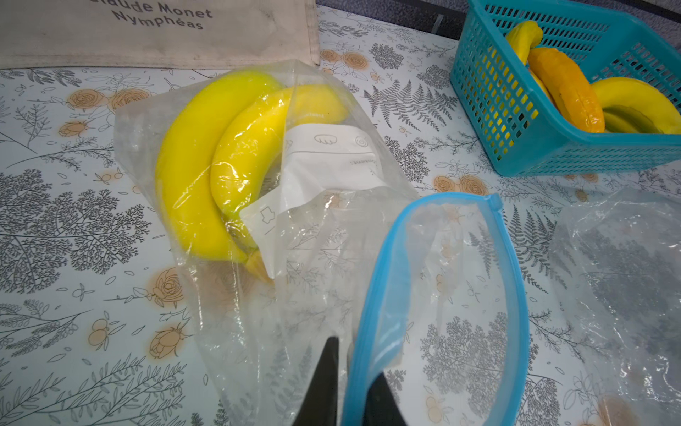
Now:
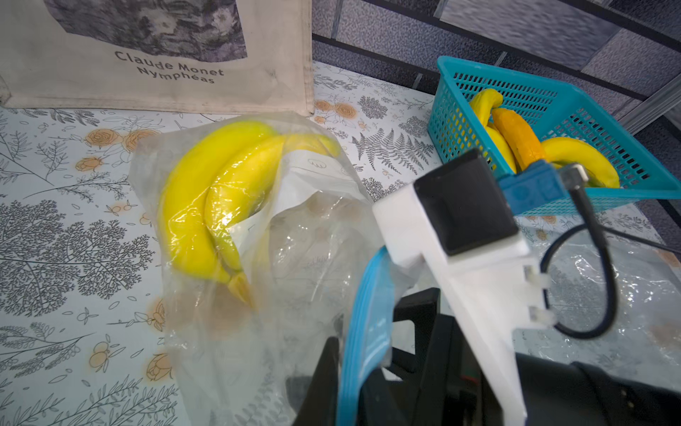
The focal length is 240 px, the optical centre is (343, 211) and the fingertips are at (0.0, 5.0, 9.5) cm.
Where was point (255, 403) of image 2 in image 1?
[268, 380]
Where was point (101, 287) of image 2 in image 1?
[96, 261]
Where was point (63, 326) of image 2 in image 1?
[58, 303]
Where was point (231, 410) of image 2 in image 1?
[242, 388]
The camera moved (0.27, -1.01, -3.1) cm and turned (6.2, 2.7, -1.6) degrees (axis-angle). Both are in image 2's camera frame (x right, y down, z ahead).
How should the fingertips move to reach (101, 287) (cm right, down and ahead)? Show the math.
In image 1: (96, 261)
Lens distortion: small
Without the rotation = (96, 261) rotated by (-6.2, -2.7, 1.6) degrees = (62, 285)
Parallax in x = 62 - 101 = -39 px
Pixels from centre = 62 - 343 = -281 px
Depth = (focal length × move right - pixels from centre × move ahead) / parallax = (240 × 0.27 - (-281) × (-3.1)) / (-39) = (64.8 - 871.1) / (-39) = -806.3 / (-39) = 20.7 cm
Right of the camera ≈ -21.0 cm
Down from the camera ≈ 6.2 cm
Offset = (right, down, depth) - fingertips = (-21.0, 6.2, 20.7) - (0.0, 5.0, 9.5) = (-21.0, 1.2, 11.2) cm
If I closed now, would that point be between the fingertips? no
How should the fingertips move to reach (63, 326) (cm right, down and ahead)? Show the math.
In image 1: (58, 303)
Lens distortion: small
Without the rotation = (58, 303) rotated by (-6.2, -2.7, 1.6) degrees = (10, 332)
Parallax in x = 10 - 63 = -53 px
Pixels from centre = 10 - 343 = -333 px
Depth = (focal length × move right - pixels from centre × move ahead) / parallax = (240 × 0.27 - (-333) × (-3.1)) / (-53) = (64.8 - 1032.3) / (-53) = -967.5 / (-53) = 18.3 cm
Right of the camera ≈ -21.5 cm
Down from the camera ≈ 8.2 cm
Offset = (right, down, depth) - fingertips = (-21.5, 8.2, 18.3) - (0.0, 5.0, 9.5) = (-21.5, 3.2, 8.8) cm
If I closed now, would that point be between the fingertips? no
